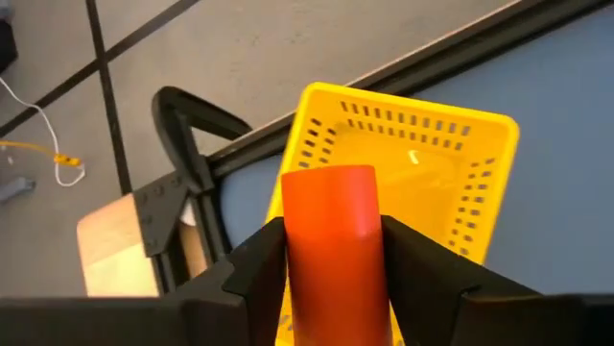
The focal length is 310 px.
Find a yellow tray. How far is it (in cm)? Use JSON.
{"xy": [437, 148], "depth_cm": 19.6}
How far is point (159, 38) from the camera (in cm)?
139.5
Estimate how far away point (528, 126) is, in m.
0.19
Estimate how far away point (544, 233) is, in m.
0.18
